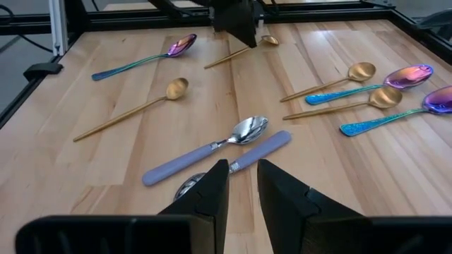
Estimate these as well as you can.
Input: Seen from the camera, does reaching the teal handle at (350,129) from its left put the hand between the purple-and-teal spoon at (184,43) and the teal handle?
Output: yes
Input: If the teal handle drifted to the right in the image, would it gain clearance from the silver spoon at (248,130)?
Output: yes
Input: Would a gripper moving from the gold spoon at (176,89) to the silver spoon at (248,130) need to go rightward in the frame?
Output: yes
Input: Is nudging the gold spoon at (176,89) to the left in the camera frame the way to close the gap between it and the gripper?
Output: no
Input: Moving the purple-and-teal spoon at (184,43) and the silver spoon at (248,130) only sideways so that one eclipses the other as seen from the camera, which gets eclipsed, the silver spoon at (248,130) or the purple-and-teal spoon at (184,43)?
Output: the purple-and-teal spoon
